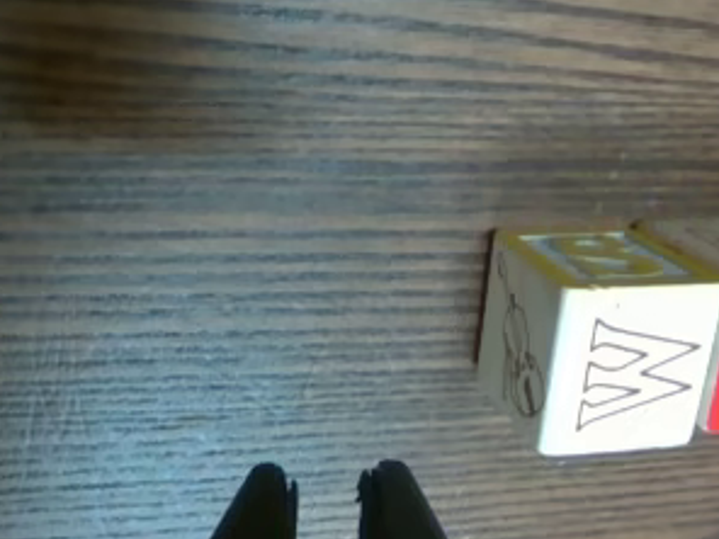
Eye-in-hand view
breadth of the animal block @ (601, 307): 3.9 cm
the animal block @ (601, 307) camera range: 12.3 cm
